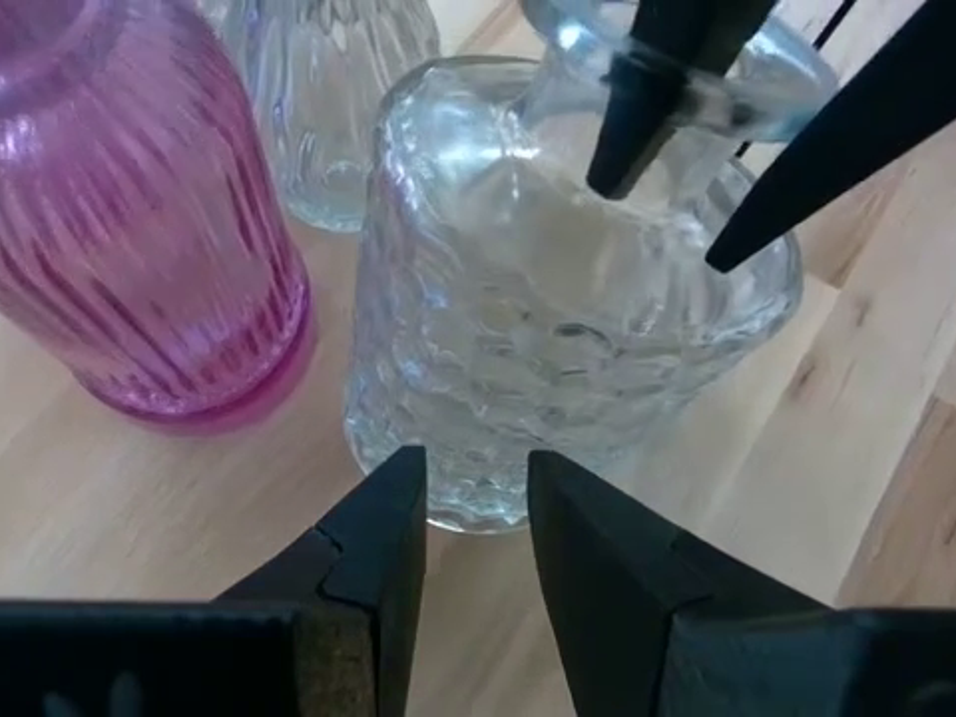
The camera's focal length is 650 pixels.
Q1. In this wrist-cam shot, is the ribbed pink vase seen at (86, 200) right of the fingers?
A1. No.

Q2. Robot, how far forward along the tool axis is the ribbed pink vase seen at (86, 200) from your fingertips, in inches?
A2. 0.2 inches.

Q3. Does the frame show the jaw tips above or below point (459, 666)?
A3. Above.

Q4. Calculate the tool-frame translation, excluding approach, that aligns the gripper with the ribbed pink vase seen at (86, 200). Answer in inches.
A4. Left by 2.5 inches; up by 1.8 inches.

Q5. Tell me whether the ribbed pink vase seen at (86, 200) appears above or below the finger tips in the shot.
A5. Above.

